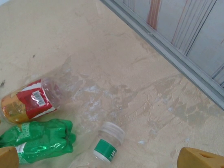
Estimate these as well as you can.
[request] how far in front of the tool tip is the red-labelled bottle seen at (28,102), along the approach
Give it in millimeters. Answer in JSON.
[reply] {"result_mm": 156}
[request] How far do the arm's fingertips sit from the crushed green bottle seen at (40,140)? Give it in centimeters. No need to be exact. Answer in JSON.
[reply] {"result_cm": 17}
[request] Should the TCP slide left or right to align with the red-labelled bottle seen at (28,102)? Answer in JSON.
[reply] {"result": "left"}
